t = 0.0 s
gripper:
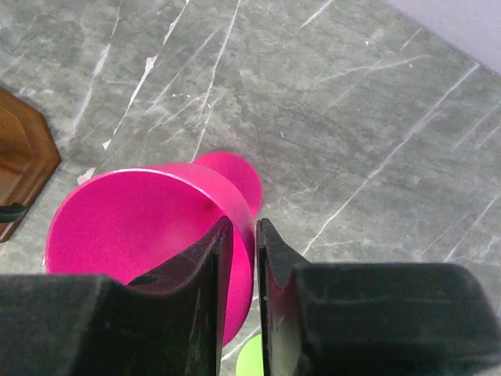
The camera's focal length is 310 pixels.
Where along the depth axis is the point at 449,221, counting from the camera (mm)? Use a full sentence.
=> Seen from the camera, the point at 449,221 lies at a depth of 307 millimetres.
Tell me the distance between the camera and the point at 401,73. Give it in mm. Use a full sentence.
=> The estimated depth of the point at 401,73 from the camera is 297 millimetres.
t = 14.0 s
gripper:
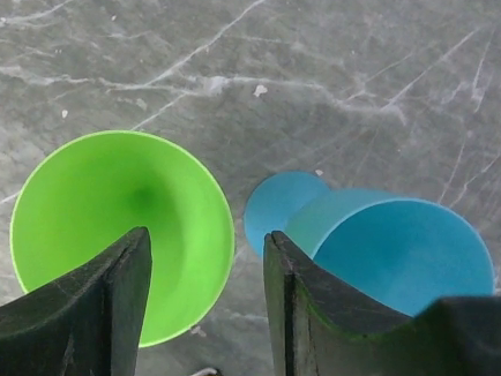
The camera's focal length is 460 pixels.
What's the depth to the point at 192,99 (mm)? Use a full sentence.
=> The point at 192,99 has a depth from the camera of 326 millimetres.
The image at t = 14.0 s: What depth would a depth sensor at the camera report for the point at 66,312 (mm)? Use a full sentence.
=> From where the picture was taken, the point at 66,312 is about 75 millimetres away.
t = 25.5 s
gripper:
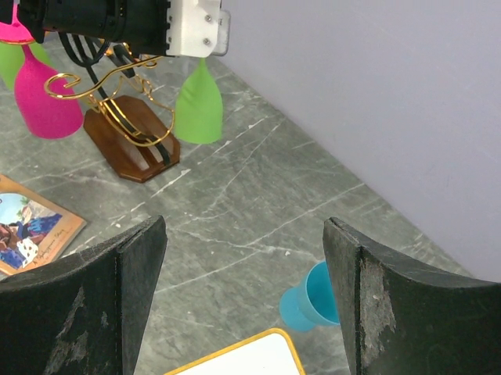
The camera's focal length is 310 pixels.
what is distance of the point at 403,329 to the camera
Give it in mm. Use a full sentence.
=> The point at 403,329 sits 73 millimetres from the camera.
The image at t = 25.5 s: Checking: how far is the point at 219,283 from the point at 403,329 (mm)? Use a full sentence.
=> The real-world distance between the point at 219,283 and the point at 403,329 is approximately 495 millimetres.
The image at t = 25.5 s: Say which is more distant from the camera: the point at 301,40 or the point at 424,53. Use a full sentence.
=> Between the point at 301,40 and the point at 424,53, the more distant from the lens is the point at 301,40.
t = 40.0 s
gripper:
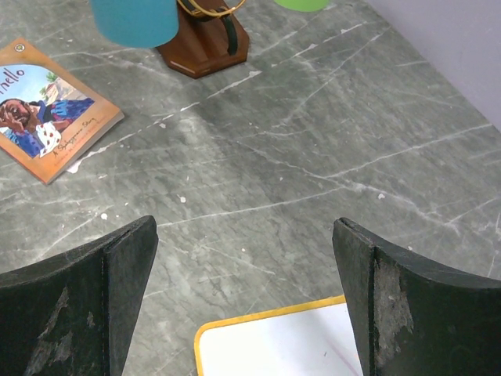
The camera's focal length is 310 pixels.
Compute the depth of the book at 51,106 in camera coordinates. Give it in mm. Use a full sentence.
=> The depth of the book at 51,106 is 403 millimetres.
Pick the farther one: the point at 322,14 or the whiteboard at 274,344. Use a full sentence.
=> For the point at 322,14 versus the whiteboard at 274,344, the deeper object is the point at 322,14.
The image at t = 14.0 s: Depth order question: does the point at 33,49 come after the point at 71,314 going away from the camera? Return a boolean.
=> True
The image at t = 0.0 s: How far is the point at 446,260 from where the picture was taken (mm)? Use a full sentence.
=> The point at 446,260 lies at roughly 309 millimetres from the camera.
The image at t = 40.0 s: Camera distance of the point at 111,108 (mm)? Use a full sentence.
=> The photo places the point at 111,108 at a depth of 406 millimetres.
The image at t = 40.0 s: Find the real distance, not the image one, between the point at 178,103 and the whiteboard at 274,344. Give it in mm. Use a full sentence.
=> The distance of the point at 178,103 from the whiteboard at 274,344 is about 333 millimetres.
